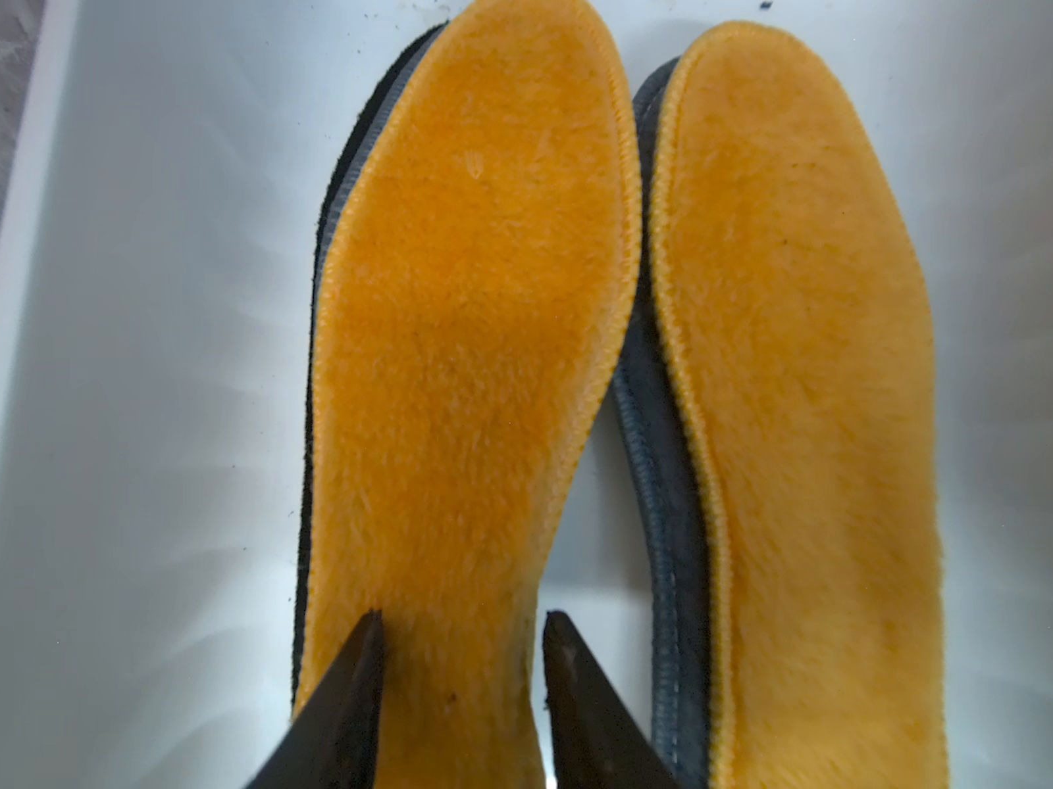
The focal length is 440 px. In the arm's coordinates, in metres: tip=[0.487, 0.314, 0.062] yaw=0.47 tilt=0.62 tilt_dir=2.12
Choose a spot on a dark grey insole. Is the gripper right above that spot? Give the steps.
Dark grey insole: at (659, 444)
Spot straight below the gripper: (467, 639)
Offset right in the picture ≈ 0.049 m
Offset up in the picture ≈ 0.040 m
Picture right, in the arm's axes = (cos(yaw), sin(yaw)) = (cos(0.47), sin(0.47)) = (0.892, 0.453)
Picture up, in the arm's axes = (-sin(yaw), cos(yaw)) = (-0.453, 0.892)
Move = offset right × picture right + offset up × picture up = 0.049 × (0.892, 0.453) + 0.040 × (-0.453, 0.892) = (0.026, 0.058) m
Goal = tip + move = (0.487, 0.314) + (0.026, 0.058) = (0.513, 0.372) m
Length of the move = √(0.026² + 0.058²) = 0.064 m
Lined up (within 0.02 m)? 0.064 ≥ 0.02, so no
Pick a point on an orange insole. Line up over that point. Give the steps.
Orange insole: at (461, 307)
Spot straight below the gripper: (467, 639)
Offset right in the picture ≈ -0.001 m
Offset up in the picture ≈ 0.068 m
Picture right, in the arm's axes = (cos(yaw), sin(yaw)) = (cos(0.47), sin(0.47)) = (0.892, 0.453)
Picture up, in the arm's axes = (-sin(yaw), cos(yaw)) = (-0.453, 0.892)
Move = offset right × picture right + offset up × picture up = -0.001 × (0.892, 0.453) + 0.068 × (-0.453, 0.892) = (-0.032, 0.060) m
Goal = tip + move = (0.487, 0.314) + (-0.032, 0.060) = (0.455, 0.374) m
Length of the move = √((-0.032)² + 0.060²) = 0.068 m
Lined up already (within 0.02 m)? 0.068 ≥ 0.02, so no
